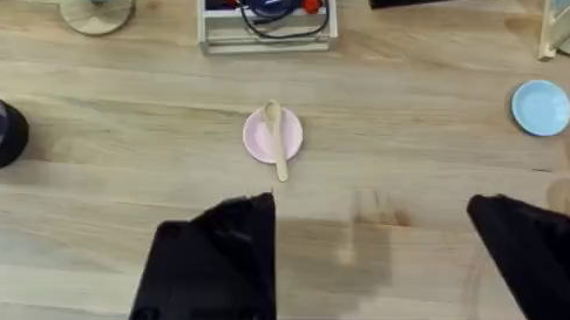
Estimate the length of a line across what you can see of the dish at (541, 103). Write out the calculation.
True span ≈ 7.6 cm
Edges: (541, 80), (541, 135)
Span in pixels = 135 - 80 = 55 px
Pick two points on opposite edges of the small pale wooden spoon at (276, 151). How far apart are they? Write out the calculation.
True span ≈ 10.6 cm
Edges: (271, 101), (279, 179)
Span in pixels = √((279 - 271)² + (179 - 101)²) = 78 px
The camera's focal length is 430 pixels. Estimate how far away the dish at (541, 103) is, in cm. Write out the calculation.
Distance = focal length · true span / span in pixels = 430 · 7.6 / 55 = 59.4 cm
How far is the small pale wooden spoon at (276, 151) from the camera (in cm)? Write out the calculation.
Distance = focal length · true span / span in pixels = 430 · 10.6 / 78 = 58.4 cm
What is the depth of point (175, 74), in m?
0.592
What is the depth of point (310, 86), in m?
0.589
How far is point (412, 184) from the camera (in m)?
0.565
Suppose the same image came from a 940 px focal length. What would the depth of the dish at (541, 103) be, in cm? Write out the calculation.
Distance = focal length · true span / span in pixels = 940 · 7.6 / 55 = 129.9 cm
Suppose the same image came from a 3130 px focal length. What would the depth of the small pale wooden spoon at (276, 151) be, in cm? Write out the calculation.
Distance = focal length · true span / span in pixels = 3130 · 10.6 / 78 = 425.4 cm
